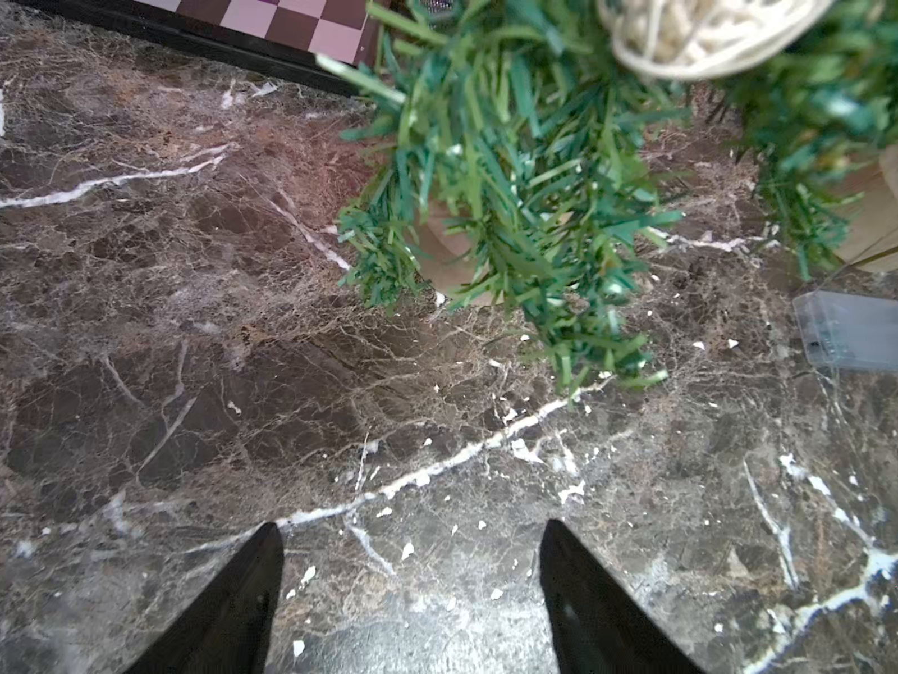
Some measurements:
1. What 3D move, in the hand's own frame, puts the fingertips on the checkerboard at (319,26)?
Left: 6.6 cm, up: 14.8 cm, forward: 28.2 cm.
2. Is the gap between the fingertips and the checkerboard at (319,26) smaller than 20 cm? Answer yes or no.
No.
